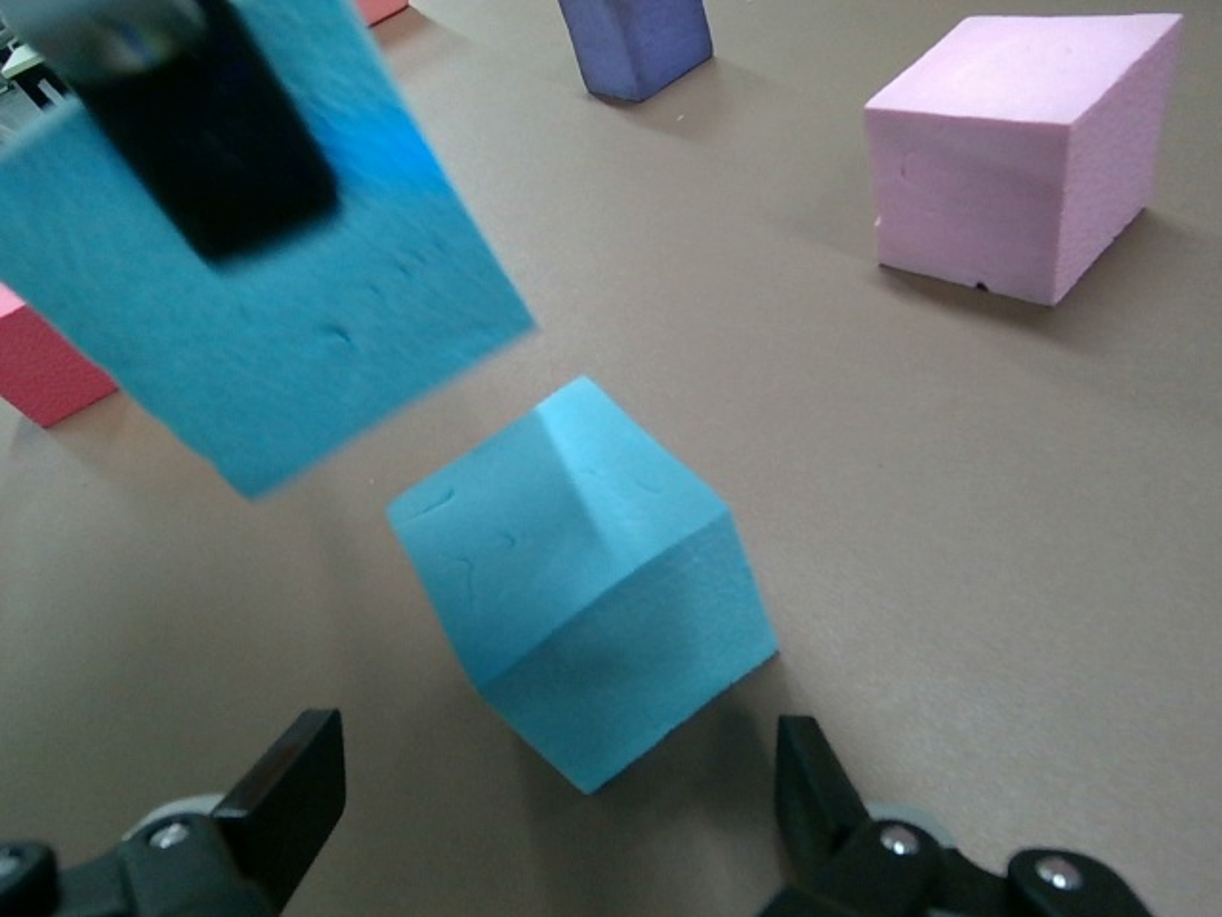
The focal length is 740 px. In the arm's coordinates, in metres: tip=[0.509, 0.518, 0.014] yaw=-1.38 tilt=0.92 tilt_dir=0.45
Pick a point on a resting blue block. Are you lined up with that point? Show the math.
Resting blue block: at (583, 568)
Spot straight below the gripper: (567, 730)
Offset right in the image ≈ 0.016 m
Offset up in the image ≈ 0.016 m
Image right, in the arm's axes = (cos(yaw), sin(yaw)) = (cos(-1.38), sin(-1.38)) = (0.190, -0.982)
Image up, in the arm's axes = (-sin(yaw), cos(yaw)) = (0.982, 0.190)
Move = offset right · image right + offset up · image up = 0.016 · (0.190, -0.982) + 0.016 · (0.982, 0.190) = (0.019, -0.013) m
New position = tip + move = (0.509, 0.518) + (0.019, -0.013) = (0.528, 0.505) m
Length of the move = √(0.019² + (-0.013)²) = 0.023 m
Lined up (within 0.02 m)? 0.023 ≥ 0.02, so no
